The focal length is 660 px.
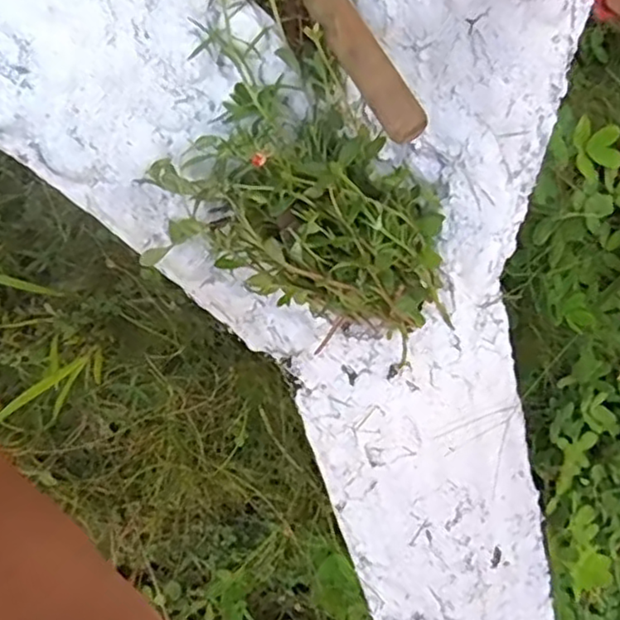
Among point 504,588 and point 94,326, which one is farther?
point 504,588

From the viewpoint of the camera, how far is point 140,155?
0.402 m

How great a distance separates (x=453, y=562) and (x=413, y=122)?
0.449 meters

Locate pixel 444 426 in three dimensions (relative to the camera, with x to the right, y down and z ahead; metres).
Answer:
(0.111, 0.094, 0.550)

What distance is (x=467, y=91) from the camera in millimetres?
410

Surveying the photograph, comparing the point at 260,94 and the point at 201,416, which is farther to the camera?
the point at 201,416

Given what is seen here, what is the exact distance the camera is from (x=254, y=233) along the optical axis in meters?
0.399

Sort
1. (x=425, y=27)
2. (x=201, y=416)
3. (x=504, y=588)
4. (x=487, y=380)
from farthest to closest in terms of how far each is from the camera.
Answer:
(x=504, y=588) > (x=201, y=416) > (x=487, y=380) > (x=425, y=27)

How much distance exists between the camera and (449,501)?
0.597 m

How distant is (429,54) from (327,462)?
0.327 metres

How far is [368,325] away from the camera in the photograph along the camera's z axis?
1.590ft

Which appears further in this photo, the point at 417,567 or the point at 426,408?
the point at 417,567

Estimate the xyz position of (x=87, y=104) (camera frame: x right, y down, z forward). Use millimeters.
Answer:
(-131, -121, 381)

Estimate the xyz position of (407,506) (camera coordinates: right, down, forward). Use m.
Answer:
(0.085, 0.168, 0.587)

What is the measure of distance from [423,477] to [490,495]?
71mm

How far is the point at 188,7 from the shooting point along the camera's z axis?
0.364m

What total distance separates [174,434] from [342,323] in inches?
8.80

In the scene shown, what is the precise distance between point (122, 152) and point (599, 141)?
0.354 m

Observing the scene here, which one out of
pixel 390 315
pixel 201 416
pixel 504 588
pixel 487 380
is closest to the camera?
pixel 390 315

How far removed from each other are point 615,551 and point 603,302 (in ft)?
1.113

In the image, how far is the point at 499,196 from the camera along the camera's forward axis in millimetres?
449

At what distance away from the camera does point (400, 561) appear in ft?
2.036

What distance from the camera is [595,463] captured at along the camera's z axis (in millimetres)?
728
